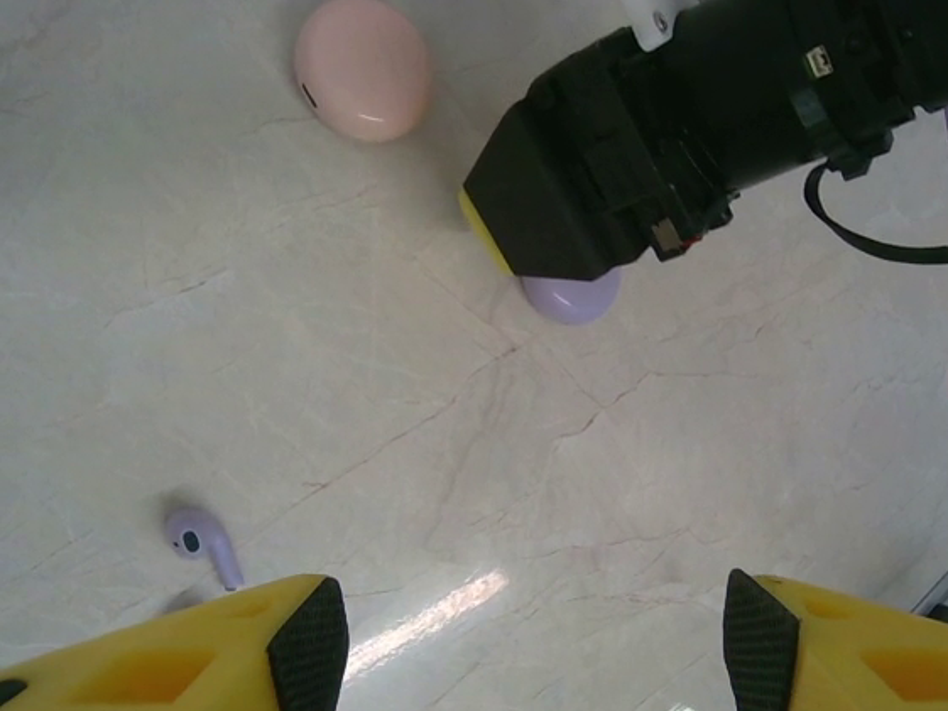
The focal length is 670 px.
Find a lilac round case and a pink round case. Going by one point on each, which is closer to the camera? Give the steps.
Lilac round case: pixel (570, 294), depth ≈ 27.9 cm
Pink round case: pixel (359, 68), depth ≈ 22.8 cm
Compare the depths: 22.8 < 27.9
Closer to the camera: pink round case
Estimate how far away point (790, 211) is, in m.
0.410
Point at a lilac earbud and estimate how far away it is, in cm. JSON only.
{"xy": [200, 544], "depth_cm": 19.9}
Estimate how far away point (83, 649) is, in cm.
6.7
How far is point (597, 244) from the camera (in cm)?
21.1
